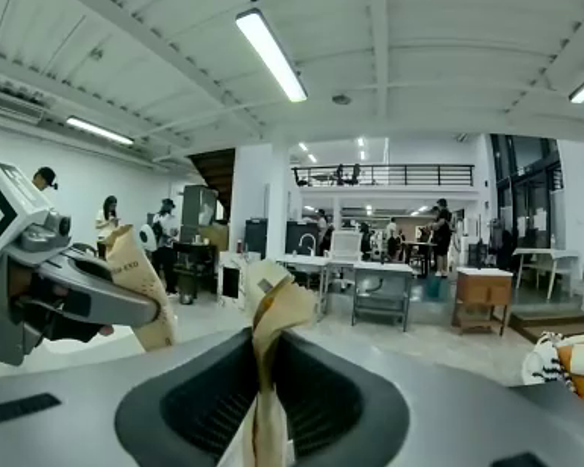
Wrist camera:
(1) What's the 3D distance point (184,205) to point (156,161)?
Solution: 54.5 inches
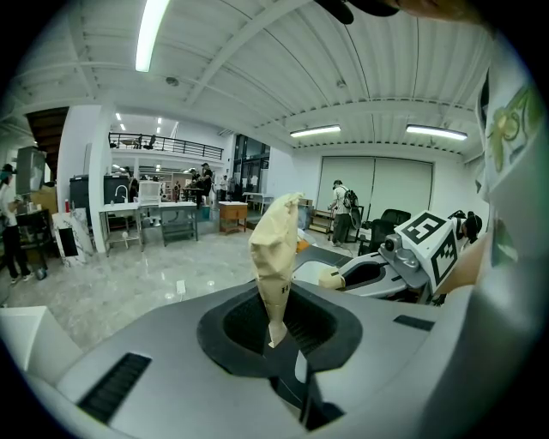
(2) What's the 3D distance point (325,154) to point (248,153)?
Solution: 135.0 inches
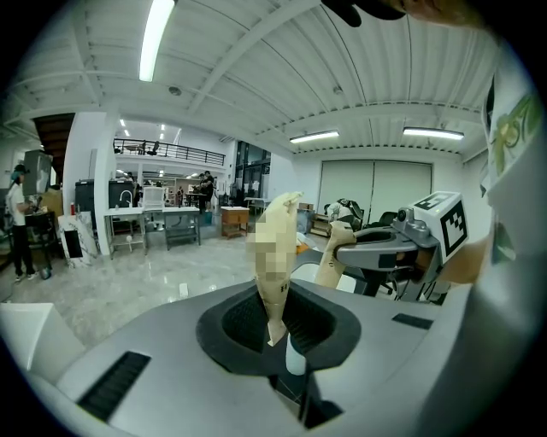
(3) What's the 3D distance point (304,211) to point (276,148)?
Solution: 96.7 inches
